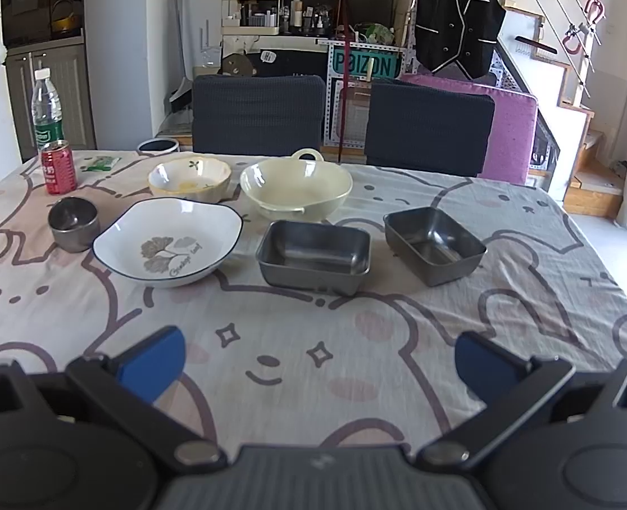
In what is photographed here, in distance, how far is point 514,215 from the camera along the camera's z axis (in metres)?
0.73

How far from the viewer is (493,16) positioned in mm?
1784

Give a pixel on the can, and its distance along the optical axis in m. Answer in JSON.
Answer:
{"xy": [58, 166], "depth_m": 0.681}

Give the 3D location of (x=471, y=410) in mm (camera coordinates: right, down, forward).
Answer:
(160, 160, 384)

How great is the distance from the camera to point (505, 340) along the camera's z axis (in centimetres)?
46.6

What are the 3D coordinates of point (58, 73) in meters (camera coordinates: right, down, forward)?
(-1.673, -1.156, 2.172)

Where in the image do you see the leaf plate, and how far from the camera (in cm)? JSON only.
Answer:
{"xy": [168, 241], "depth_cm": 60.2}

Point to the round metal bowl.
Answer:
(73, 222)

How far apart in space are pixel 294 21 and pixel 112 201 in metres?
1.86

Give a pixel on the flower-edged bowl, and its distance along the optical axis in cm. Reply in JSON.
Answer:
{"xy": [190, 179], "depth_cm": 75.8}

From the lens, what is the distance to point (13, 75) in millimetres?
2152

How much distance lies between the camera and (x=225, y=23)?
2097 mm

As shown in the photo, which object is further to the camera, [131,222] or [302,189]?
[302,189]

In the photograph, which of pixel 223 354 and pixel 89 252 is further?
pixel 89 252

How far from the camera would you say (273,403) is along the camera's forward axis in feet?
1.28

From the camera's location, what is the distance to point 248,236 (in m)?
0.63

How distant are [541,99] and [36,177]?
2465 millimetres

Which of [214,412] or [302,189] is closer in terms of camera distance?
[214,412]

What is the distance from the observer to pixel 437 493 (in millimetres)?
49

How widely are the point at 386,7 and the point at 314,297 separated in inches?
96.43

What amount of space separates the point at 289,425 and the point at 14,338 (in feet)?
1.15
